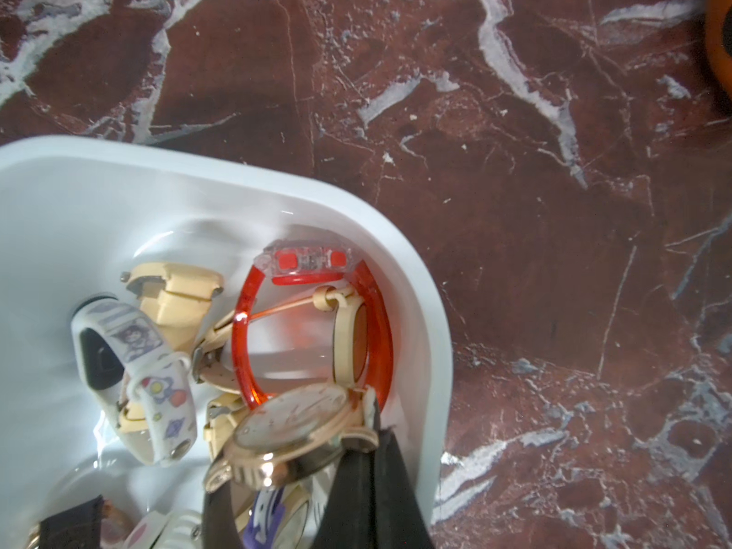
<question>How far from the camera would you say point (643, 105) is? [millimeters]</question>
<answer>143 millimeters</answer>
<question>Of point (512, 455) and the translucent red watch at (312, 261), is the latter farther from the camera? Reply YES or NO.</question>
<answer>NO</answer>
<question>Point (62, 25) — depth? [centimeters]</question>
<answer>15.7 centimeters</answer>
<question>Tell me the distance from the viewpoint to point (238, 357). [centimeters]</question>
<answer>12.1 centimeters</answer>
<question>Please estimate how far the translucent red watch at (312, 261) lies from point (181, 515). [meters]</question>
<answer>0.121 meters</answer>
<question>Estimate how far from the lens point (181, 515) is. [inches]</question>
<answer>5.4 inches</answer>
